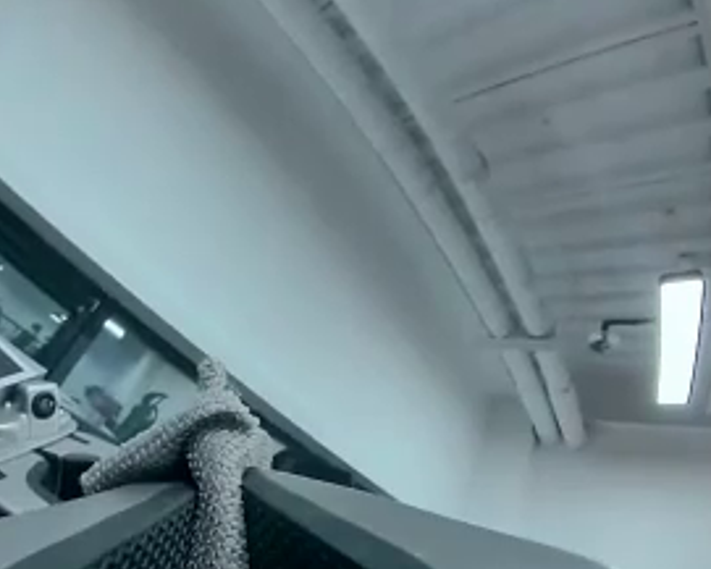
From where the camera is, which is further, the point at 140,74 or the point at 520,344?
the point at 520,344

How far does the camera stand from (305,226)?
2111mm

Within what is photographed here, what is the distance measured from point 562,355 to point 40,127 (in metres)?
3.284

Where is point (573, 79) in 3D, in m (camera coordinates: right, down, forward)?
(1.131, -0.972, 1.865)

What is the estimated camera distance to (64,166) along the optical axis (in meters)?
1.167

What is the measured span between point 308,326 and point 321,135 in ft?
3.567

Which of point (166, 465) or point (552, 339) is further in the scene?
point (552, 339)

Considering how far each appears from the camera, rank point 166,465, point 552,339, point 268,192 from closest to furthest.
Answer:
1. point 166,465
2. point 268,192
3. point 552,339

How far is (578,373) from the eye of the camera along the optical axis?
3482 millimetres

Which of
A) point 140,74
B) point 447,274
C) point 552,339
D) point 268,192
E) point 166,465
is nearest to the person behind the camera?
point 166,465

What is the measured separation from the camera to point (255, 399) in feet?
6.244

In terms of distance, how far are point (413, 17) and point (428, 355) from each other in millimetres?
2228

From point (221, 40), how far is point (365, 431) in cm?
240.4

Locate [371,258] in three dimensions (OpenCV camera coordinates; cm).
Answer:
(10.0, -16.2, 253.5)

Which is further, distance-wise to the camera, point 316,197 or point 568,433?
point 568,433

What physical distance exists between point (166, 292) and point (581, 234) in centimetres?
251.6

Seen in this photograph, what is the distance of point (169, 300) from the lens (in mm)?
1518

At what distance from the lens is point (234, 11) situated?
1761 millimetres

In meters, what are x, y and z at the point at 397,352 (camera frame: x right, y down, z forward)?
(0.289, 0.456, 2.753)

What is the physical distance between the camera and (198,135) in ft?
5.289

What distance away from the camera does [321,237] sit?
7.225ft

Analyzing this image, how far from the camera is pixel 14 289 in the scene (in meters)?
1.206

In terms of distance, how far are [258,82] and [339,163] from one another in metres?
0.679
